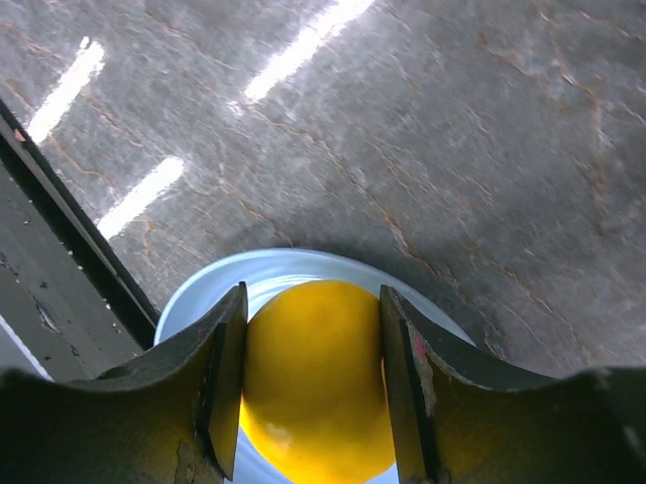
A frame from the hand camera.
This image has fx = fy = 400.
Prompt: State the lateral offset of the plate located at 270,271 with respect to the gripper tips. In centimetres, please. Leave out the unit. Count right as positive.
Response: -2.3

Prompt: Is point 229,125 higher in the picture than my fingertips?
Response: yes

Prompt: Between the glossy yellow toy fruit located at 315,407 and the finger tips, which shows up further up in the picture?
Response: the finger tips

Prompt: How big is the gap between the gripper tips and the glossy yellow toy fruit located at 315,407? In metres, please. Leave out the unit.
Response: 0.042

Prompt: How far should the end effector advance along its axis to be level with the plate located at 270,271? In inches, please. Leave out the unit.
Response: 1.3

